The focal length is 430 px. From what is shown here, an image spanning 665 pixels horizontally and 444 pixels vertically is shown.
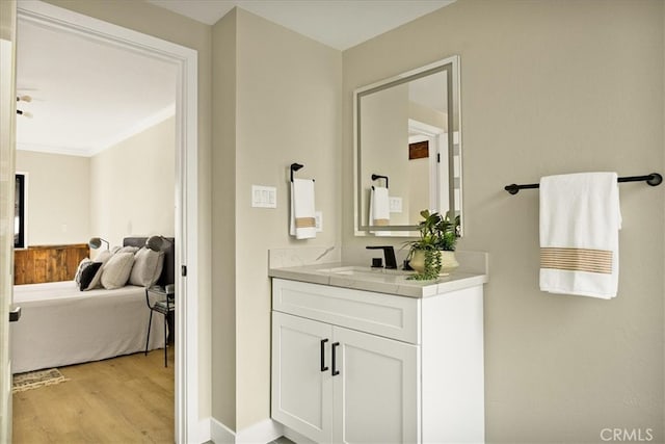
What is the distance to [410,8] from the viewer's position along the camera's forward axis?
217 cm

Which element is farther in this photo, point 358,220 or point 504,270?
point 358,220

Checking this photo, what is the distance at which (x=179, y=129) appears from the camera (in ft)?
7.34

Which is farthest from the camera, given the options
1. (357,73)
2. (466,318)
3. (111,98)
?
(111,98)

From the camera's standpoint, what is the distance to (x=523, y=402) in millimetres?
1867

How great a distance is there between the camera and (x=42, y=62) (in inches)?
123

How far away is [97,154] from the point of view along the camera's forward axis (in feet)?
21.9

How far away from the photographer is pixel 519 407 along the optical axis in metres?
1.88

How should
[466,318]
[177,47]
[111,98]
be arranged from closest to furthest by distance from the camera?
[466,318]
[177,47]
[111,98]

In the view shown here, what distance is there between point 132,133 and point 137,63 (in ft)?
7.88

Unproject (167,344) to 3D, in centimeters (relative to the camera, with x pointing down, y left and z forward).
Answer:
(117, 157, 411)

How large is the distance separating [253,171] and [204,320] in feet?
2.71

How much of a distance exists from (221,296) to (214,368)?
15.5 inches

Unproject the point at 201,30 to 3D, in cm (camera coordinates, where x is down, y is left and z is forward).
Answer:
(-101, 70, 229)

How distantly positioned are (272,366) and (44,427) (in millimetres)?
1393

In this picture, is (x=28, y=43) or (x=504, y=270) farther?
(x=28, y=43)

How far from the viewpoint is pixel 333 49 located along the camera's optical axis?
2.61m

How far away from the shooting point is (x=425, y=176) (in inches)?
87.4

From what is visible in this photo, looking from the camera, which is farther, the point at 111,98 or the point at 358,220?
the point at 111,98

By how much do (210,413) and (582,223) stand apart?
1980mm

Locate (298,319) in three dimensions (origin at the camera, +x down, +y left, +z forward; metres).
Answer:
(0.47, 0.16, 2.08)

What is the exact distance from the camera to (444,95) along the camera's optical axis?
2.14 metres

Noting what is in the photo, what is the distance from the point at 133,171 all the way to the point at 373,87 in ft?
12.9
